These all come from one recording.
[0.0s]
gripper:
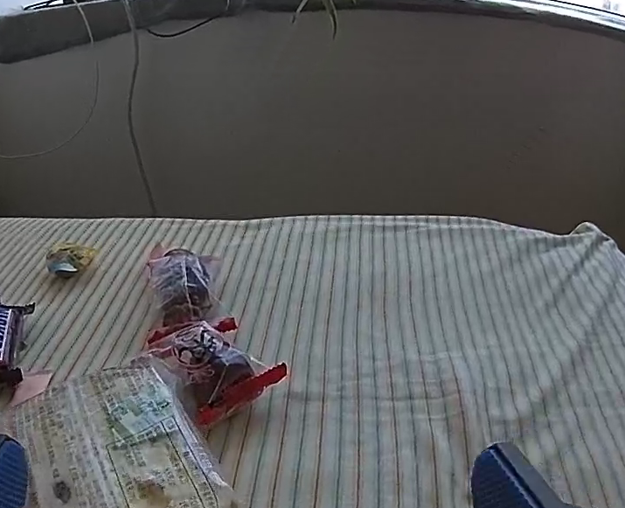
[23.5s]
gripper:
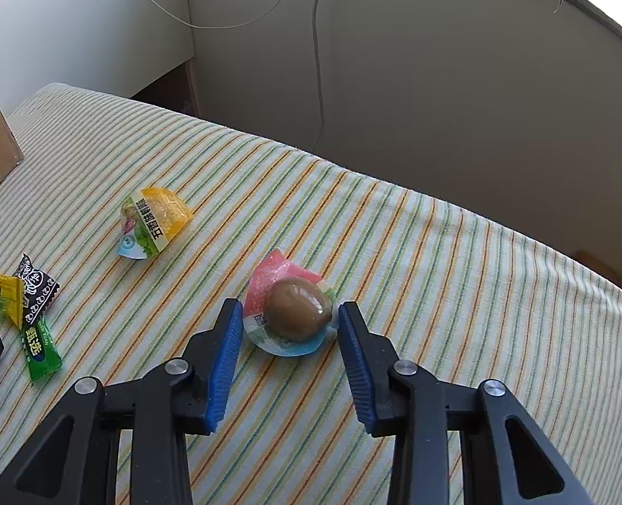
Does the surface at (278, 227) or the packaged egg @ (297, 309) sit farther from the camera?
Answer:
The surface at (278, 227).
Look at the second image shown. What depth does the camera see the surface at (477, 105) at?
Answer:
Approximately 38.2 centimetres.
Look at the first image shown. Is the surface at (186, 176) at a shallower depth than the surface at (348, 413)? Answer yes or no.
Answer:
No.
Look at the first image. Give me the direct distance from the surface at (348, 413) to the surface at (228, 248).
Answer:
Approximately 19.1 centimetres.
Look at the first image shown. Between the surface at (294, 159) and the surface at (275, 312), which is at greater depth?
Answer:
The surface at (294, 159).
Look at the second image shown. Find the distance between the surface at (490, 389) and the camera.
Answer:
Approximately 6.8 centimetres.
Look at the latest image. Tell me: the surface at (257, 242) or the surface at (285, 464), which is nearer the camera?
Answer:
The surface at (285, 464).
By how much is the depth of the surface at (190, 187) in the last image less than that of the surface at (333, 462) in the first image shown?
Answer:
7.3 centimetres.
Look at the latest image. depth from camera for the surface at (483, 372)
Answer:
Approximately 11.8 centimetres.
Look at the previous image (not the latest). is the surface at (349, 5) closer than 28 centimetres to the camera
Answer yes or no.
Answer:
No.
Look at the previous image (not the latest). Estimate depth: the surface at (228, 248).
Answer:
Approximately 41.5 centimetres.
